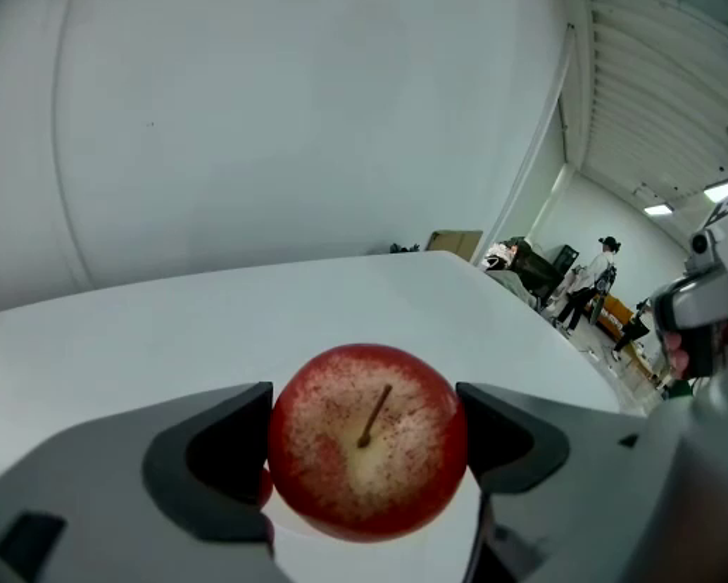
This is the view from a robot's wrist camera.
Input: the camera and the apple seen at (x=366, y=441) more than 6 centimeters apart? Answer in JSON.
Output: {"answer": true}
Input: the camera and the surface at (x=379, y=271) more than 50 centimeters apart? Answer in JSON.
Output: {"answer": false}
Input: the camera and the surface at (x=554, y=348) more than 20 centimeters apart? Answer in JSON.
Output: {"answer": true}
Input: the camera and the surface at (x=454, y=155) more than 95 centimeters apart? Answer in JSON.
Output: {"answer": false}
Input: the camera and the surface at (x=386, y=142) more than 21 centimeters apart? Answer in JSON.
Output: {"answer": true}
